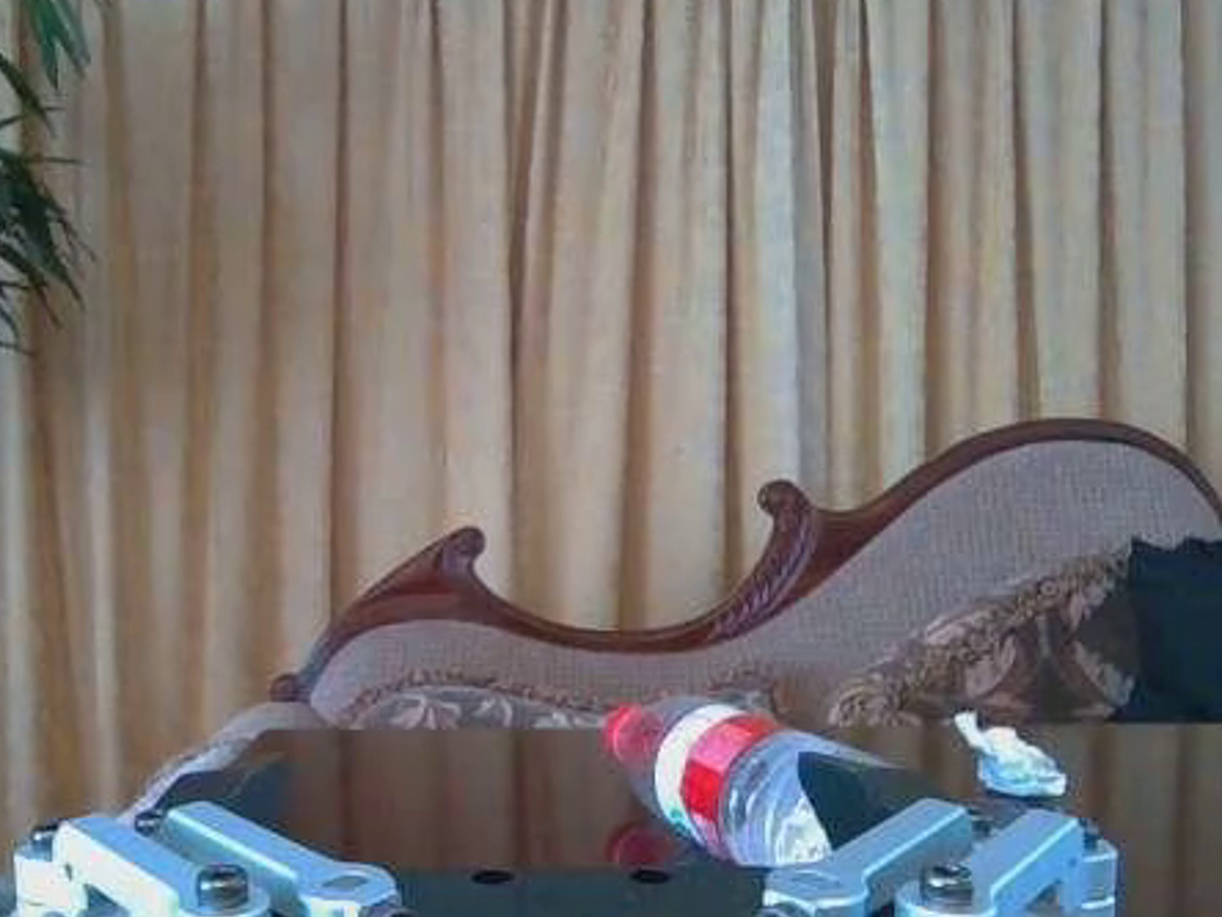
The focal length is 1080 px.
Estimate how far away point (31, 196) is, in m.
1.836
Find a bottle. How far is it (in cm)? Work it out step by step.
Location: (730, 777)
Opposite edges: (697, 846), (755, 712)
Apparent size = √((755 - 697)² + (846 - 712)²) = 146 px
Actual size ≈ 6.3 cm
Distance = focal length · actual size / apparent size = 1080 · 6.3 / 146 = 46.6 cm
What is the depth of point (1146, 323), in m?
2.387
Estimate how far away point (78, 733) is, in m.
2.365
